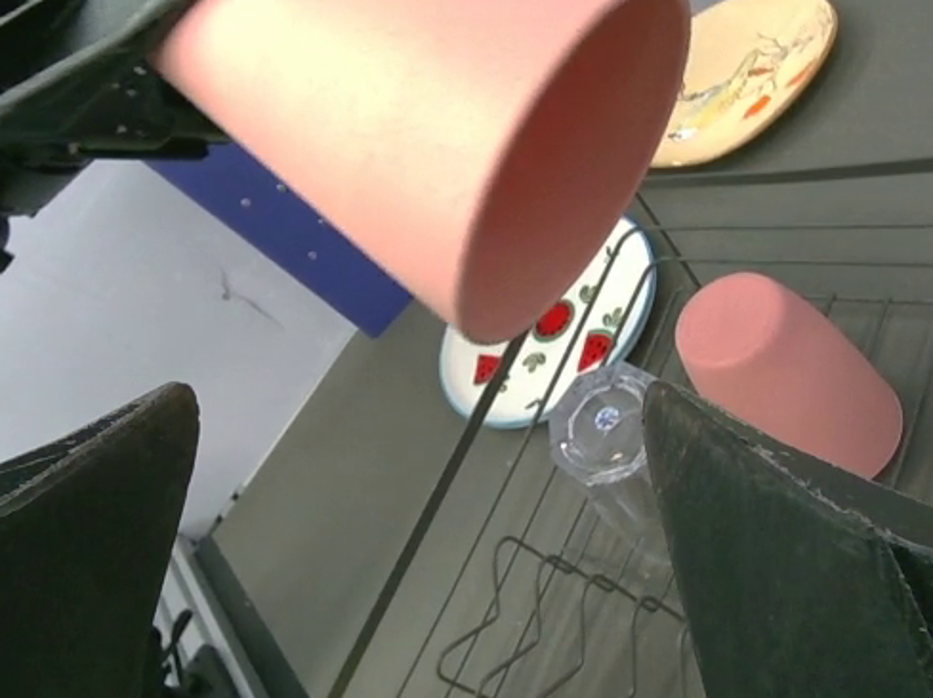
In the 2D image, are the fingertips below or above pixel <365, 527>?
The fingertips appear above pixel <365, 527> in the 2D image.

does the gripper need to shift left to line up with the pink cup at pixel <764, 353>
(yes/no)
No

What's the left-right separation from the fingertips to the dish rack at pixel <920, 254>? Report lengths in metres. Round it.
I'd say 0.29 metres to the right.

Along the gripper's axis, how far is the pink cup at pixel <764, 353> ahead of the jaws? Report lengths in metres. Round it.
That'd be 0.11 metres.

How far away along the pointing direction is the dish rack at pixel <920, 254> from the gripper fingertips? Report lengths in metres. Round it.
0.22 metres forward.

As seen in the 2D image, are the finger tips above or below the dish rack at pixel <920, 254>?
In the 2D image, the finger tips are below the dish rack at pixel <920, 254>.

